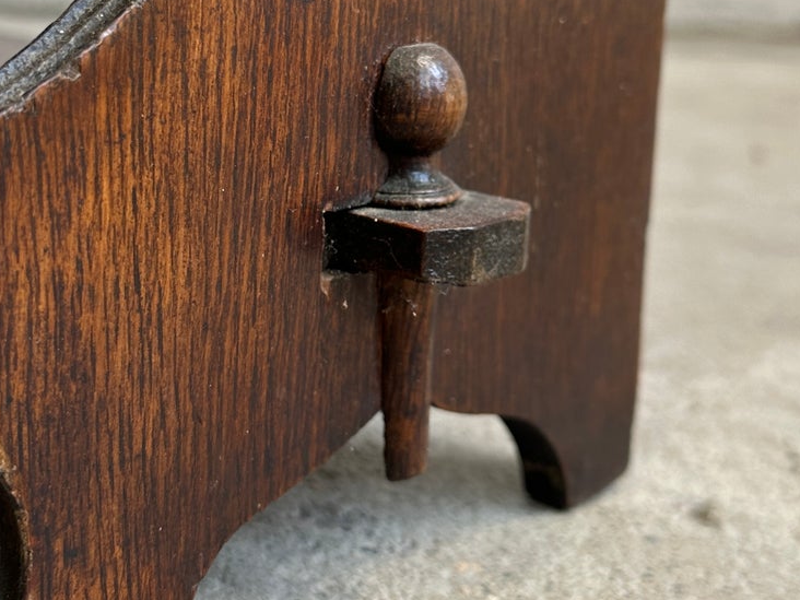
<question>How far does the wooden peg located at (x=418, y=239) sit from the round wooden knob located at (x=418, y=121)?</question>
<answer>The Euclidean distance from the round wooden knob located at (x=418, y=121) to the wooden peg located at (x=418, y=239) measures 2.7 cm.</answer>
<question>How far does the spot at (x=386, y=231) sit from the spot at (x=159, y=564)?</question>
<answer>The Euclidean distance from the spot at (x=159, y=564) to the spot at (x=386, y=231) measures 7.4 cm.</answer>
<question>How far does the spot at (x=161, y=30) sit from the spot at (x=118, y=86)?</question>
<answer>The Euclidean distance from the spot at (x=118, y=86) to the spot at (x=161, y=30) measures 1.4 cm.</answer>
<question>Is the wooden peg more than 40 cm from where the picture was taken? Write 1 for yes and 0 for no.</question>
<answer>1</answer>
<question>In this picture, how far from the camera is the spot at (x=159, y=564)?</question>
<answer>The spot at (x=159, y=564) sits 48.1 cm from the camera.</answer>
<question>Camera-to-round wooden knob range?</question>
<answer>The camera is separated from the round wooden knob by 50.1 cm.</answer>
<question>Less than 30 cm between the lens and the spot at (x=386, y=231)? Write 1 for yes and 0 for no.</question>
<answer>0</answer>
